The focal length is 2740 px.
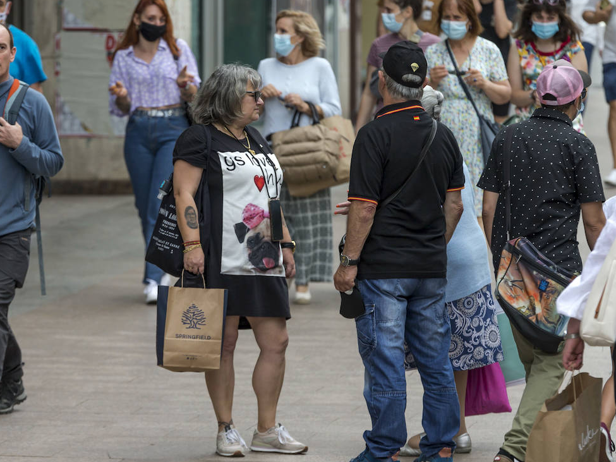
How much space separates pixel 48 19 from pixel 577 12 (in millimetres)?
5473

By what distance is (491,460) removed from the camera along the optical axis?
11.4m

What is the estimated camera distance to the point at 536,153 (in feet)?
33.7

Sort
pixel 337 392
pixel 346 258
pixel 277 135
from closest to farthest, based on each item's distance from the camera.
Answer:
pixel 346 258 → pixel 337 392 → pixel 277 135

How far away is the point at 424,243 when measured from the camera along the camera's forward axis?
34.6 feet

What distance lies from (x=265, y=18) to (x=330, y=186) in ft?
49.8

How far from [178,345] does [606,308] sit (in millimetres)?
3289

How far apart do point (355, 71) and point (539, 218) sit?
95.5 ft

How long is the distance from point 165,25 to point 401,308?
708 cm

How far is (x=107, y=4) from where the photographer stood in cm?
2555

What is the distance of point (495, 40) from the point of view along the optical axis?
2062cm

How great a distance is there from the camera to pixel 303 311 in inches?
694

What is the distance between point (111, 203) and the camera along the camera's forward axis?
85.3 ft

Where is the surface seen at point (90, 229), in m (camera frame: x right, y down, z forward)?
(-1.86, -0.02, 23.44)

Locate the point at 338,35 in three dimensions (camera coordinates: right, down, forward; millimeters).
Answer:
(411, -2644, 37086)

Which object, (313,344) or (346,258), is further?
(313,344)

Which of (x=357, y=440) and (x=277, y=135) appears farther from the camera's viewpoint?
(x=277, y=135)

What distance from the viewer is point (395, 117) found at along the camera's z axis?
34.4ft

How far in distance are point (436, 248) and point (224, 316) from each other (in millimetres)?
1052

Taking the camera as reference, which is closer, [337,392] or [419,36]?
[337,392]

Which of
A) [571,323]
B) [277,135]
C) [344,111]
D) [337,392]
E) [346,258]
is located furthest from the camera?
[344,111]

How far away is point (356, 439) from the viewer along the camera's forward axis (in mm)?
12028

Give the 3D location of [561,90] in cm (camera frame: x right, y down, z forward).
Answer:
(95, -53, 1029)
